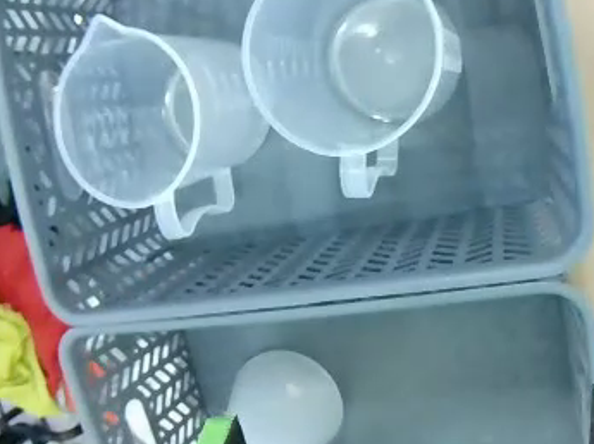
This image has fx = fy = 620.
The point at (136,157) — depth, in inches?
About 15.1 in.
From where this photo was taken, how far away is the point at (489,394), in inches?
About 15.9 in.
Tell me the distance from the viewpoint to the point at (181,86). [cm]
About 42.7 cm.
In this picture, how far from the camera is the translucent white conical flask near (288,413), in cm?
About 39.8 cm.
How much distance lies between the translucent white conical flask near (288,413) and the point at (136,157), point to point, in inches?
About 7.5 in.
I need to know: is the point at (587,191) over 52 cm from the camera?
Nope.
